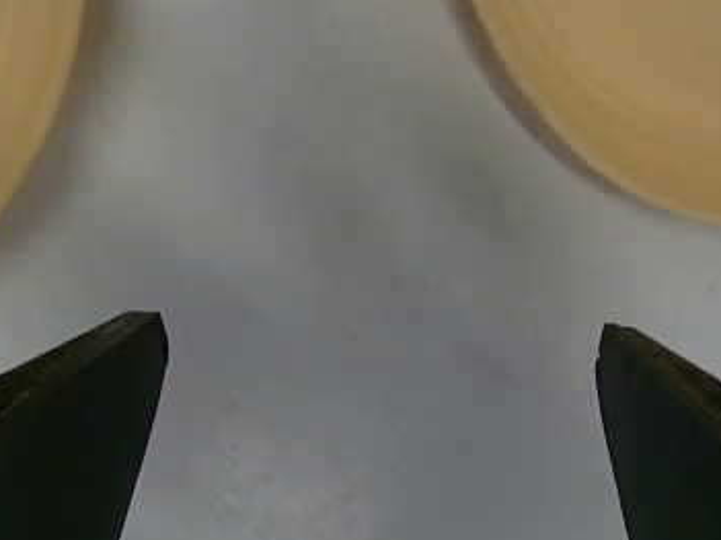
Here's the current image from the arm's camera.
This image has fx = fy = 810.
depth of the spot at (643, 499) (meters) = 0.117
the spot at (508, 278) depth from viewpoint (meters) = 0.227
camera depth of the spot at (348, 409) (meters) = 0.233
